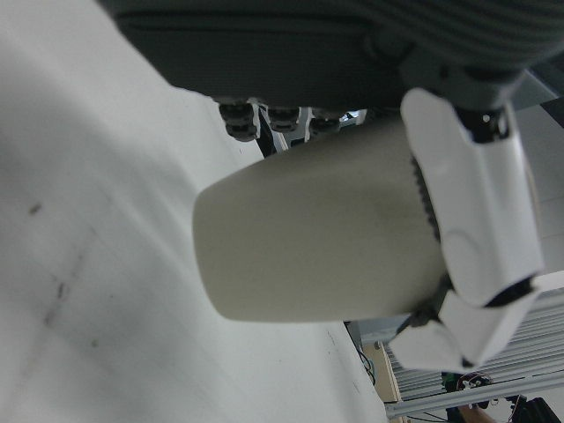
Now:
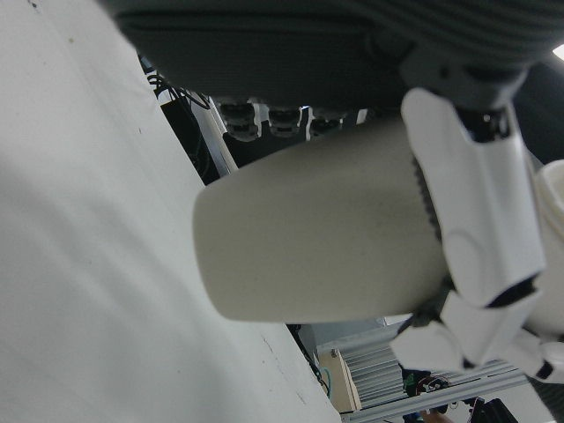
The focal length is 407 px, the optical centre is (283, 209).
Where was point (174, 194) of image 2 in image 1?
hidden
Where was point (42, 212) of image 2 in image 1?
hidden
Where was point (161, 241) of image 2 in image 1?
hidden
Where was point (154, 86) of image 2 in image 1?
hidden
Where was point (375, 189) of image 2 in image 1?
moved
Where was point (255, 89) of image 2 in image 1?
on the gripper
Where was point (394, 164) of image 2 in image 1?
moved
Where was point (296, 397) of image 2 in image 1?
[352, 385]
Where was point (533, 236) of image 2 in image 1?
moved
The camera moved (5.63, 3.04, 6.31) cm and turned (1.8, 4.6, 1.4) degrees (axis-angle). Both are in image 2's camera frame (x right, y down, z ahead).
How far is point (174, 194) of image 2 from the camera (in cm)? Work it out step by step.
Same point in image 1: hidden, so can't triangulate
Depth: about 46.9 cm
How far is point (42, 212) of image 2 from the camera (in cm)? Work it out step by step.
Same point in image 1: hidden, so can't triangulate
Depth: about 25.0 cm
